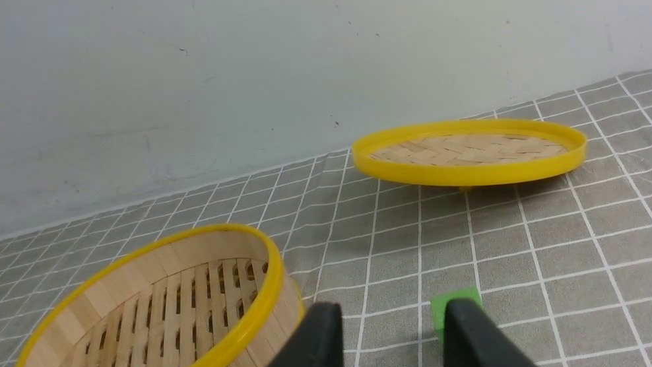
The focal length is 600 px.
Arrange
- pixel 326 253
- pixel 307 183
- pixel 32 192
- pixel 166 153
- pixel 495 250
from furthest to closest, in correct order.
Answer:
pixel 32 192 → pixel 166 153 → pixel 307 183 → pixel 326 253 → pixel 495 250

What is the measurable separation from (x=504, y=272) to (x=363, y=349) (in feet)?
0.41

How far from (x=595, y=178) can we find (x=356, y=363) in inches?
10.76

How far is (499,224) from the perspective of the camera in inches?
20.54

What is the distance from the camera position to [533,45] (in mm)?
678

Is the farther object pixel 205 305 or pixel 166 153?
pixel 166 153

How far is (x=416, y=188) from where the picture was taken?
629 millimetres

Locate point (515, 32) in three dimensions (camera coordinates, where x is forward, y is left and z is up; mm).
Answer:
(674, -216, 173)

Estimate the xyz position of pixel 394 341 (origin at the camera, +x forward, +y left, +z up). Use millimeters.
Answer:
(446, -51, -119)

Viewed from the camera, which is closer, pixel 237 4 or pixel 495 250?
pixel 495 250

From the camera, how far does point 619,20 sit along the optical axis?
2.127 feet

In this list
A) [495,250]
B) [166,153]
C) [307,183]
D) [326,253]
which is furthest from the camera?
[166,153]

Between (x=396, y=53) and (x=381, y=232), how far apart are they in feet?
0.80

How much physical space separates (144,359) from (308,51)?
0.40m

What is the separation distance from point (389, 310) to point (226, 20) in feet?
1.39

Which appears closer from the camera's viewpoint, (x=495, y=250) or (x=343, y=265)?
(x=495, y=250)

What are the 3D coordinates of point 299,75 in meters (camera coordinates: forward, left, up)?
(0.747, 0.032, 0.134)

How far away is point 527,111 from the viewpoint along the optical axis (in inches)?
27.05

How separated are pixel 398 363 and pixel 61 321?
30.6 cm

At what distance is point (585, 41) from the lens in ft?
2.19

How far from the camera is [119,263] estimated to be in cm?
58.3

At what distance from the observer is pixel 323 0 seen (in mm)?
694

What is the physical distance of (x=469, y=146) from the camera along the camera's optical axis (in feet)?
2.07
